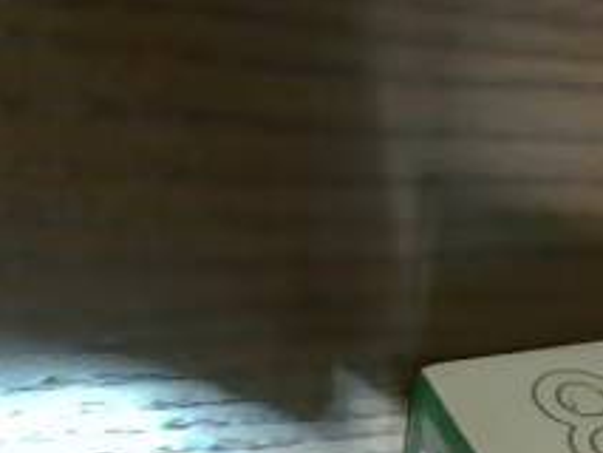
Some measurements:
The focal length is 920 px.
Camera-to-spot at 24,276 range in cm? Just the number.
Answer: 8.9
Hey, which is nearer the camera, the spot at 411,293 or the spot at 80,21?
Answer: spot at 80,21
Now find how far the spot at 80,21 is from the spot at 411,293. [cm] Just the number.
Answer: 4.4
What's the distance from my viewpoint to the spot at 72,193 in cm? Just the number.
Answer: 8.6
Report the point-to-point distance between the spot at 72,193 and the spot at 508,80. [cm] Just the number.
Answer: 4.4
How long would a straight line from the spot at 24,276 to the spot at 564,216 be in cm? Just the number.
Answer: 5.7
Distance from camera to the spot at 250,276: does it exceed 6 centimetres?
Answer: Yes
